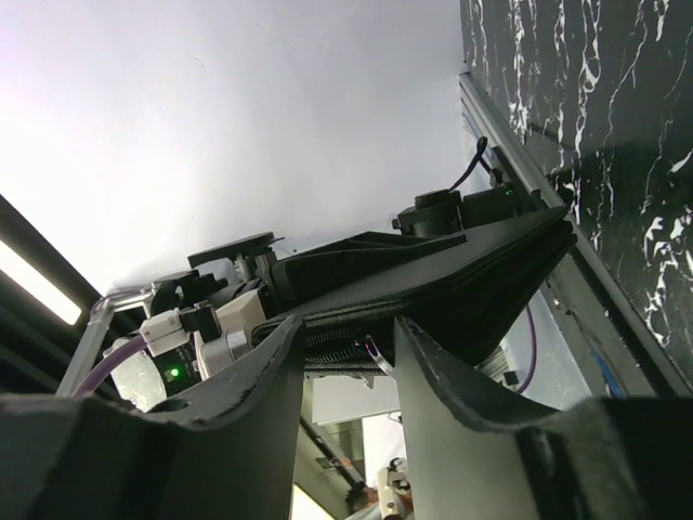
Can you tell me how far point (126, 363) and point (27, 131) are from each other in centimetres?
71.9

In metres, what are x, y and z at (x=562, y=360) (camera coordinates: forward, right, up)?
(0.508, 0.255, -0.115)

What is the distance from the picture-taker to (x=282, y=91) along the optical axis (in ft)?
2.369

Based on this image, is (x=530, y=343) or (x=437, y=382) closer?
(x=437, y=382)

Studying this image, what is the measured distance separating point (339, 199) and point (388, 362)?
752 mm

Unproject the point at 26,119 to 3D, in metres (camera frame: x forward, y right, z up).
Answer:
(0.734, -0.568, 0.254)

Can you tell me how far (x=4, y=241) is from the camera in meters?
1.854

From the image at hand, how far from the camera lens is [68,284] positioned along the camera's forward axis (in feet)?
7.275

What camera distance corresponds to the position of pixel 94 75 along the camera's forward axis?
27.05 inches

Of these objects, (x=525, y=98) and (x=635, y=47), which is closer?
(x=635, y=47)

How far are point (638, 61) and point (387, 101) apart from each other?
21.48 inches

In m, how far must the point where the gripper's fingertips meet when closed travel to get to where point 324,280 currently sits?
0.104

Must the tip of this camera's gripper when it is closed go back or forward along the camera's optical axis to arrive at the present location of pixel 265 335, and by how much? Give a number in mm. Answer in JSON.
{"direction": "forward", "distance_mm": 47}

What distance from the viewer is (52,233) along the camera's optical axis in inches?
35.94

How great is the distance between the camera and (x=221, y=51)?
0.672m

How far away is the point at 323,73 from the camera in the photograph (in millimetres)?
704

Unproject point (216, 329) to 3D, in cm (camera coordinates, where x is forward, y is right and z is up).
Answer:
(20.6, -6.6, -3.2)

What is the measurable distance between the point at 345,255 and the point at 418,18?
1.803ft

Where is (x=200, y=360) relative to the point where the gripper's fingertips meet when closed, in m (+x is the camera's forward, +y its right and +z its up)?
(0.048, -0.068, -0.025)

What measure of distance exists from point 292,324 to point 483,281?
0.086 metres

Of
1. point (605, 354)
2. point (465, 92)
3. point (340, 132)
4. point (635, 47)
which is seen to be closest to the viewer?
point (635, 47)

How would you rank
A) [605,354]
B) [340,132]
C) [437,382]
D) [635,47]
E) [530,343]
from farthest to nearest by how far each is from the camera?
1. [340,132]
2. [530,343]
3. [605,354]
4. [635,47]
5. [437,382]

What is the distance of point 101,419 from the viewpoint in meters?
0.033

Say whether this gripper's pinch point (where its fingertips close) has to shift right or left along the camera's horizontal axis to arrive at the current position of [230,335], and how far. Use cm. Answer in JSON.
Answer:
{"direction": "left", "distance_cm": 5.6}

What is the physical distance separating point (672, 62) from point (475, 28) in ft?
1.314

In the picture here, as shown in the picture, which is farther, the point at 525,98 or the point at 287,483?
the point at 525,98

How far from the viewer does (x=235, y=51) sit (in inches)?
26.49
